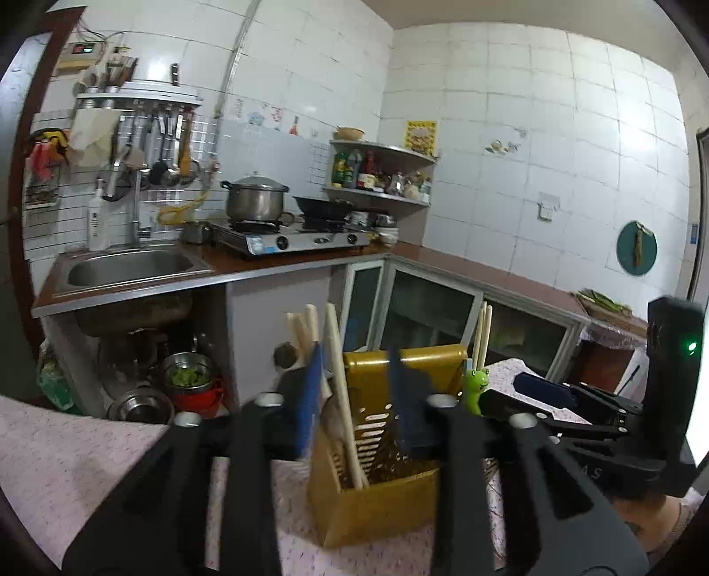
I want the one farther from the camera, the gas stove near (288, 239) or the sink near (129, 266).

My answer is the gas stove.

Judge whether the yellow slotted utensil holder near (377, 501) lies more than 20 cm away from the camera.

No

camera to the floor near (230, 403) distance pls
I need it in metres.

That's 0.947 m.

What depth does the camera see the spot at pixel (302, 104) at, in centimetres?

135.6 cm, roughly.

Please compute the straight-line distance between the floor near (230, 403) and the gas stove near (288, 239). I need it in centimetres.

69.6 cm or so.

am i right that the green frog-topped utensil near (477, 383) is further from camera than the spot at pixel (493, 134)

No

